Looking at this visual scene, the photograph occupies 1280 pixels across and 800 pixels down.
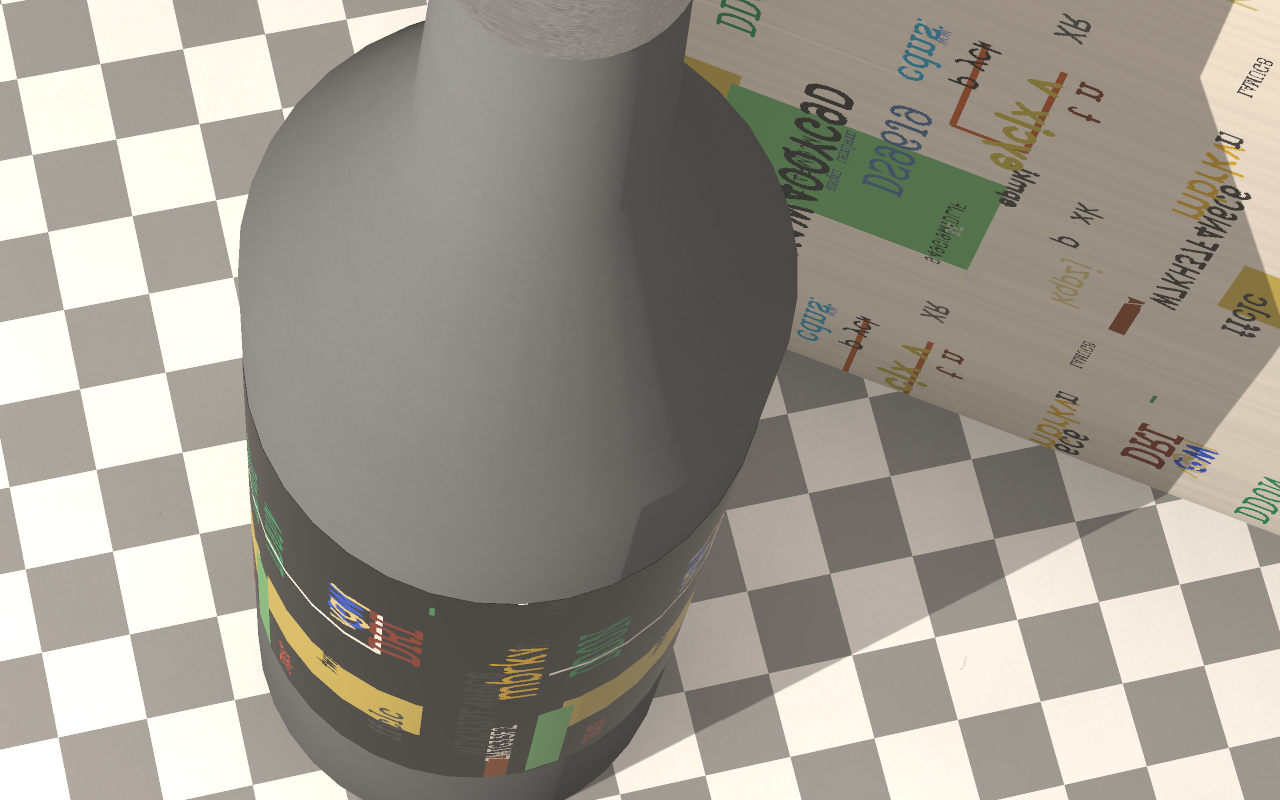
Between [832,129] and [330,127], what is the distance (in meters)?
0.15

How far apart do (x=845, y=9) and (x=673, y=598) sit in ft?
0.31

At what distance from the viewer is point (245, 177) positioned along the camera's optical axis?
66.8 centimetres

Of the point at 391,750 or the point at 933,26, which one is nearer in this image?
the point at 933,26

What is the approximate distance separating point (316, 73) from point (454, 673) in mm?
186

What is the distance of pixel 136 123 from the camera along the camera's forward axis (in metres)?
0.67

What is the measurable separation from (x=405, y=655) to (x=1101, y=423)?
0.17m

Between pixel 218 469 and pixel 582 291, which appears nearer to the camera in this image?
pixel 582 291

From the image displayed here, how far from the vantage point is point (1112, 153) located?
543 millimetres

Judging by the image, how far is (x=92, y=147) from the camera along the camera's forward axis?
66.7 centimetres

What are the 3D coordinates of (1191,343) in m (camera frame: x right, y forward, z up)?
(0.095, 0.597, 0.010)

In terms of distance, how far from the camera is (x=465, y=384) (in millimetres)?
435

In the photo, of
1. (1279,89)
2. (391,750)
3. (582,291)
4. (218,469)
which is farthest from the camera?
(218,469)

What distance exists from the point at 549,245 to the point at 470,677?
0.422ft

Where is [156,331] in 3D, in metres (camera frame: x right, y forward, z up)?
(-0.092, 0.656, 0.013)

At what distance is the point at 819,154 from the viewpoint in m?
0.58

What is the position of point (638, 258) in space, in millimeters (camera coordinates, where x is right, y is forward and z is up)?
(0, 424, 17)

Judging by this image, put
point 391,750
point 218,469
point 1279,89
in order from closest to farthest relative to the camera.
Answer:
point 1279,89 → point 391,750 → point 218,469

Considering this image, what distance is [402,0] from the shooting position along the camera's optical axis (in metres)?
0.68

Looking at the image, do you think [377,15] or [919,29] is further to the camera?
[377,15]

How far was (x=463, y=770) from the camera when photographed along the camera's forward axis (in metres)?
0.59

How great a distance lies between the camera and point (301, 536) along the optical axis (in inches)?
19.82

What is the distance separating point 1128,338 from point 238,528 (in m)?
0.17
